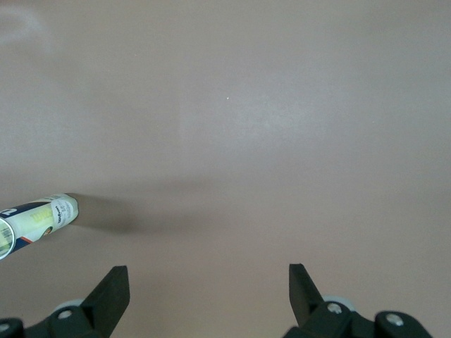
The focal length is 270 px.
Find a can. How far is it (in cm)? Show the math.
Pixel: (34, 217)
Edge pixels: (25, 204), (42, 236)
Span in pixels = √((42 - 25)² + (236 - 204)²) = 36 px
Physical span ≈ 6.5 cm
Depth = focal length · physical span / span in pixels = 270 · 6.5 / 36 = 48.8 cm
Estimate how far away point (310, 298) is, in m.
0.12
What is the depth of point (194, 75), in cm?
60.5
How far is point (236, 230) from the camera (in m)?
0.64
